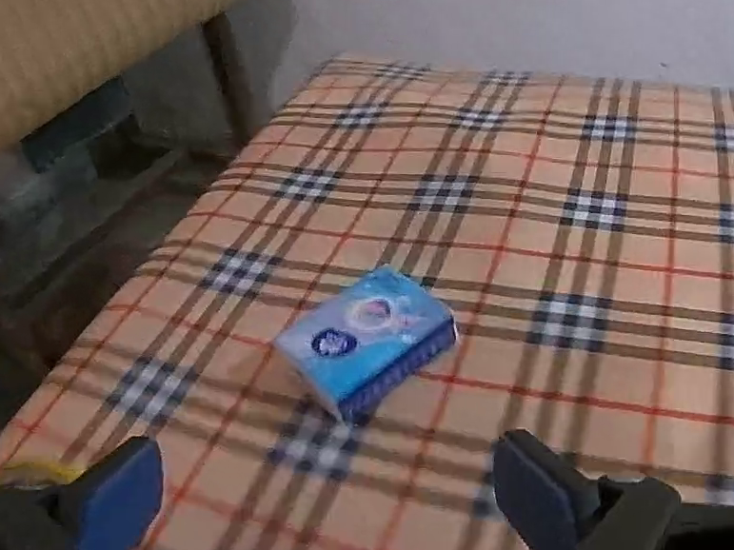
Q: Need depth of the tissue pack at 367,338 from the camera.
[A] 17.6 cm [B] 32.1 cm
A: B
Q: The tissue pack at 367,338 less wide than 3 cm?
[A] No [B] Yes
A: A
